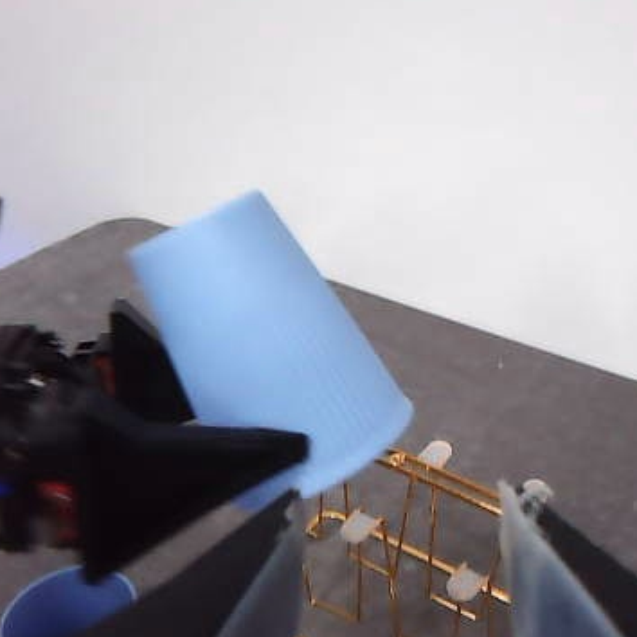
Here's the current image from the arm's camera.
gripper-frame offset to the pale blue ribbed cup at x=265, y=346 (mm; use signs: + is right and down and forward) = (-62, 47, 199)
